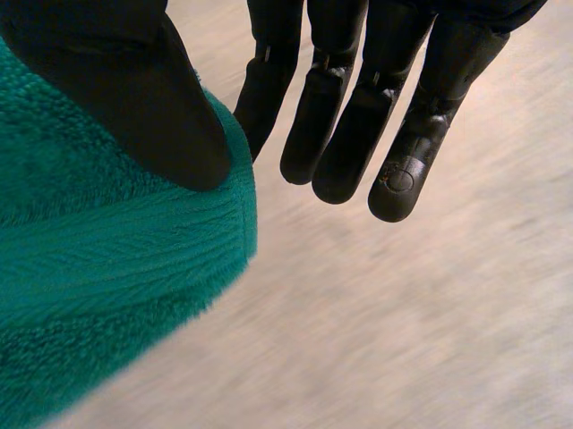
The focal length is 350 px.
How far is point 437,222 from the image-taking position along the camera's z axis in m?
0.582

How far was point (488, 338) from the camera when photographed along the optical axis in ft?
1.794

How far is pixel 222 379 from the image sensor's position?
0.494 meters

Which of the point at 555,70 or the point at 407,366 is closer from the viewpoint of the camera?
the point at 407,366

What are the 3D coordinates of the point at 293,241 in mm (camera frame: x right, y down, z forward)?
(15, 47, 550)

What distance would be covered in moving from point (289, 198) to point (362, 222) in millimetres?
123

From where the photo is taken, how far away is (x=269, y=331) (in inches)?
20.30

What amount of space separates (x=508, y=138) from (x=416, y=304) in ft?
1.158

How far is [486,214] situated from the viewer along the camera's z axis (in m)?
0.595

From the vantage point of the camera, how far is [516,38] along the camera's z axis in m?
0.687

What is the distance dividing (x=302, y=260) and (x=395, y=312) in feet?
0.538

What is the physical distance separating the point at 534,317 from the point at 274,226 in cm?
44.5

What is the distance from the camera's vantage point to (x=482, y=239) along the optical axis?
0.584 m

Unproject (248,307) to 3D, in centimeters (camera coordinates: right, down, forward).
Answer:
(-5.1, 14.2, 52.0)

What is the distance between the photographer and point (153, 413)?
475 millimetres

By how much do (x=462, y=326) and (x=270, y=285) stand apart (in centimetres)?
30.7

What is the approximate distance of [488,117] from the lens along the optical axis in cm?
63.9

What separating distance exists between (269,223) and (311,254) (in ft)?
0.261

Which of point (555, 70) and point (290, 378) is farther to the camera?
point (555, 70)

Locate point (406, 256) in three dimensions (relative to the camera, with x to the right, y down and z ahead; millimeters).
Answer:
(196, 72, 563)
